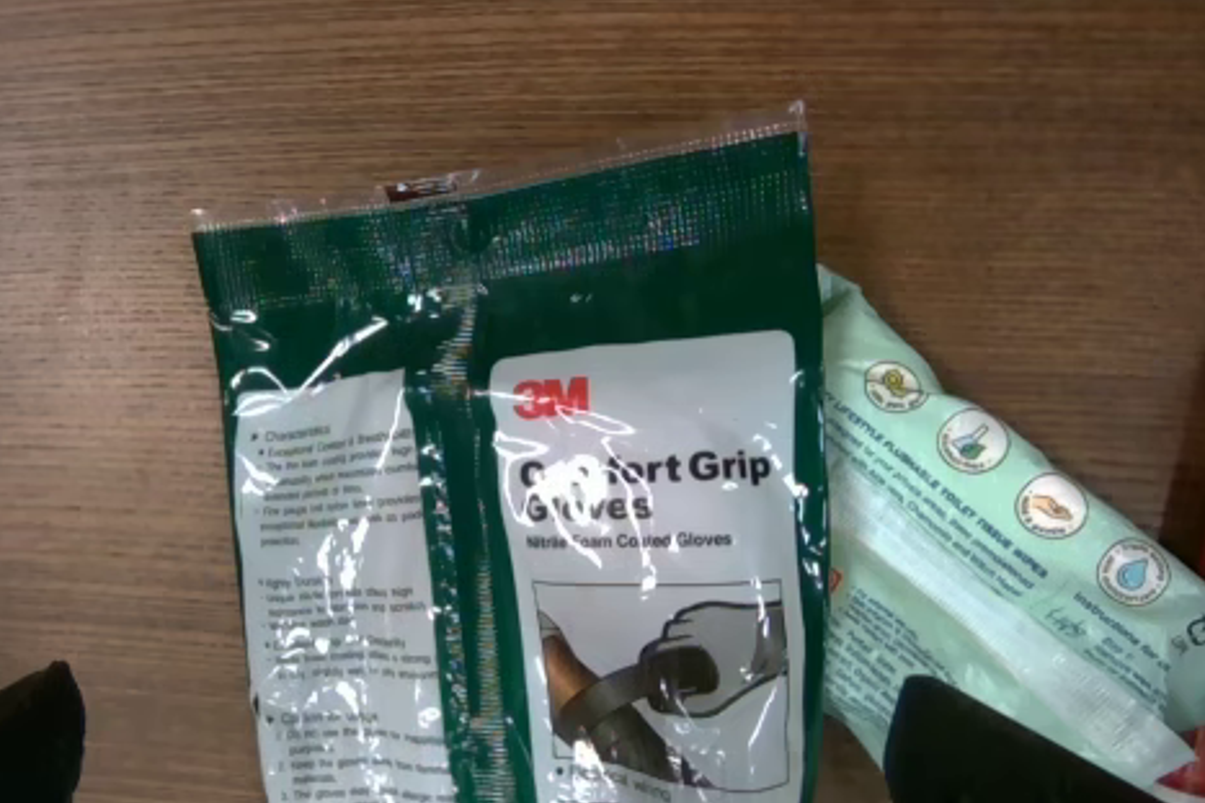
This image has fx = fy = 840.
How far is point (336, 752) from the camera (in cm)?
19.5
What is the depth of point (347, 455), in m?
0.193
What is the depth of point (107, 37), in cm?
22.1
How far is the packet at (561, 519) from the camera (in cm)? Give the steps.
Physical span ≈ 13.2 cm
Edges: (240, 560), (824, 487)
Span in pixels = √((824 − 240)² + (560 − 487)²) = 589 px
Depth = focal length × physical span ÷ span in pixels = 840 × 13.2 ÷ 589 = 18.8 cm
